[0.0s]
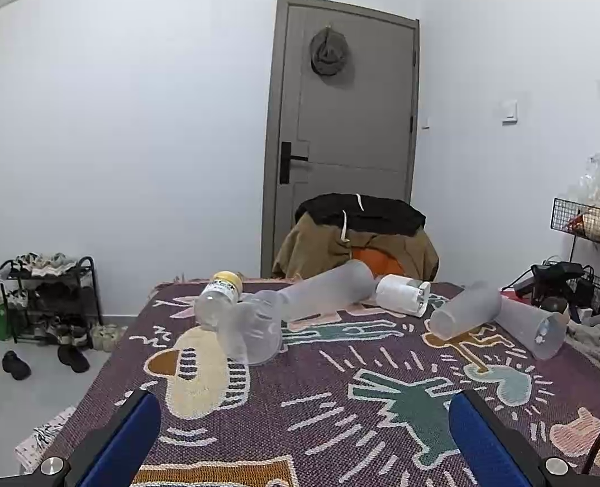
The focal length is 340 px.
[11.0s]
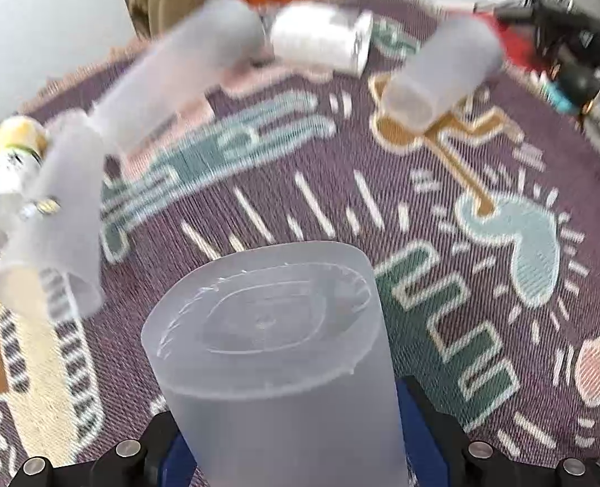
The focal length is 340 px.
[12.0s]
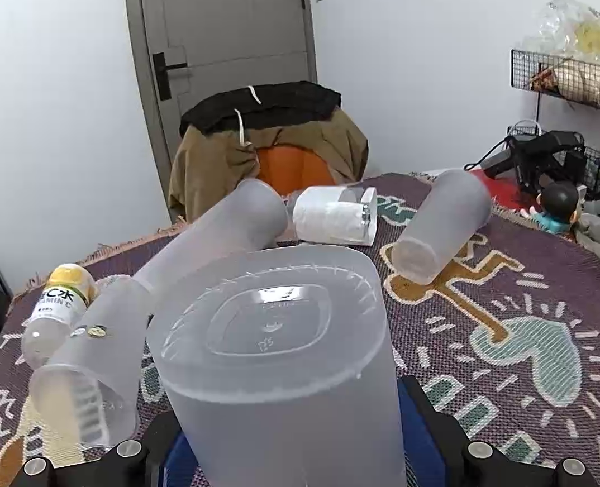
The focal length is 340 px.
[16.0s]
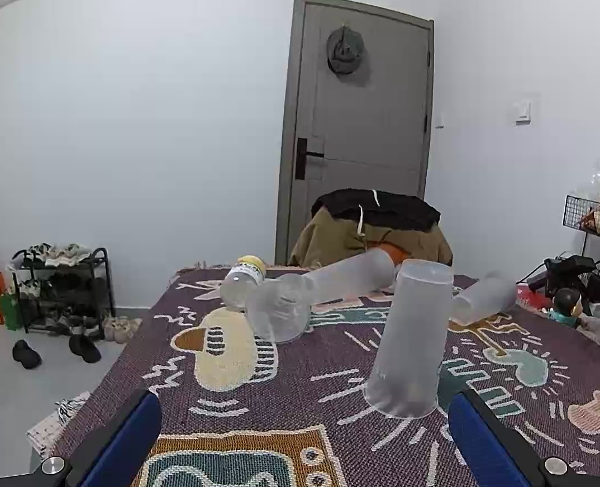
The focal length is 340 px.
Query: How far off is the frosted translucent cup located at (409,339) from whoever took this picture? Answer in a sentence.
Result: From the viewpoint of this photo, the frosted translucent cup located at (409,339) is 0.303 m away.
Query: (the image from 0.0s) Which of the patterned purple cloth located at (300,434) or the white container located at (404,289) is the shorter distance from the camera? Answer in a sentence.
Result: Comparing how far the patterned purple cloth located at (300,434) and the white container located at (404,289) are from the camera, the nearer is the patterned purple cloth.
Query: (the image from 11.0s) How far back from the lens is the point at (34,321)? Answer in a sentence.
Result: In camera coordinates, the point at (34,321) has a depth of 0.218 m.
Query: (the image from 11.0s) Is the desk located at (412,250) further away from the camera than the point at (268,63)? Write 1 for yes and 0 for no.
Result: 0
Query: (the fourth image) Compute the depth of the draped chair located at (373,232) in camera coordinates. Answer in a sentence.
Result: The camera is separated from the draped chair located at (373,232) by 1.329 m.
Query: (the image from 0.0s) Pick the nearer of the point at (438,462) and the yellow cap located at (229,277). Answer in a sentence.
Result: Out of the point at (438,462) and the yellow cap located at (229,277), closest to the camera is the point at (438,462).
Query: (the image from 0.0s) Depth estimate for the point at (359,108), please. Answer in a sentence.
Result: Judging by eye, the point at (359,108) is 1.876 m from the camera.
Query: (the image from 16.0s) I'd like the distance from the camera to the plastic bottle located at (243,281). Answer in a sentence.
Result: The camera's distance to the plastic bottle located at (243,281) comes out to 0.541 m.
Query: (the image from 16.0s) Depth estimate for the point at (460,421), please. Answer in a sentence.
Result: The point at (460,421) has a depth from the camera of 0.092 m.
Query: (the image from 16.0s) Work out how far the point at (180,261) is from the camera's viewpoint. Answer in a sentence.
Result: The point at (180,261) lies at roughly 1.927 m from the camera.
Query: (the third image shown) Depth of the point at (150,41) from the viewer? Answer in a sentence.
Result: The scene depth at the point at (150,41) is 1.264 m.
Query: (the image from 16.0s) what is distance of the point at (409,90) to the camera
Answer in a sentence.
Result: The camera is separated from the point at (409,90) by 1.879 m.
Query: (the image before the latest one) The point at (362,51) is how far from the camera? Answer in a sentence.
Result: Relative to the camera, the point at (362,51) sits at a depth of 1.297 m.
